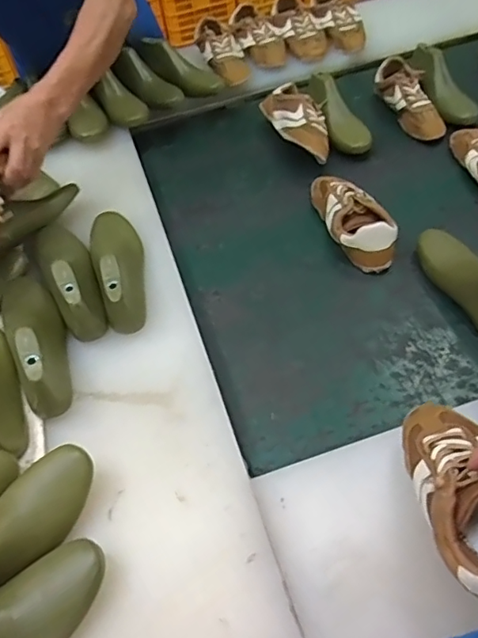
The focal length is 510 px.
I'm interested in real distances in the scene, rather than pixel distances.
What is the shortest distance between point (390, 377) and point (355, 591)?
11.64 inches

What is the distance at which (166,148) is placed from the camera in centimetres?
111.9

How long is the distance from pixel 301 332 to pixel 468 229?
16.66 inches

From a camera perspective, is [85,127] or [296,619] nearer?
[296,619]

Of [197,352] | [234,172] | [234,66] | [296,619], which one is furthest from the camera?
[234,66]

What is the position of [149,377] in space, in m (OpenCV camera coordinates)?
(-0.121, 0.080, 0.693)

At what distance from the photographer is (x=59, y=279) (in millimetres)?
705

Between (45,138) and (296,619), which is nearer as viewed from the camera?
(296,619)

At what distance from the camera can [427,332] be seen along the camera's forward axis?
2.439ft

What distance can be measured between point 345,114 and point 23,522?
0.913 meters

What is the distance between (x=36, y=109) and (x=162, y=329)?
0.368 metres

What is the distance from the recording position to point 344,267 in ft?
2.701

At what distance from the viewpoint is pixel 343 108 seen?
1.032m

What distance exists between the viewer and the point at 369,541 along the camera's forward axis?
51.6cm

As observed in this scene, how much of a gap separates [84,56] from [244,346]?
50.1 cm

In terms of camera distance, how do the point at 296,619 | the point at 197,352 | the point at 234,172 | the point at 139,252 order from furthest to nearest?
1. the point at 234,172
2. the point at 139,252
3. the point at 197,352
4. the point at 296,619

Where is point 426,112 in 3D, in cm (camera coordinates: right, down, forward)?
(37.0, -40.9, 101.0)

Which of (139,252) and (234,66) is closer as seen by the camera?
(139,252)

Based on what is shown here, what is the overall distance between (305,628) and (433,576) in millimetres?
132

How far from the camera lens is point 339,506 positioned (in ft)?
1.796

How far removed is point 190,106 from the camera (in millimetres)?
1103

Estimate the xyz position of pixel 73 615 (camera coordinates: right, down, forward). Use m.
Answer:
(-0.162, 0.291, 0.503)

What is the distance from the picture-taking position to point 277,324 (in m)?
0.763
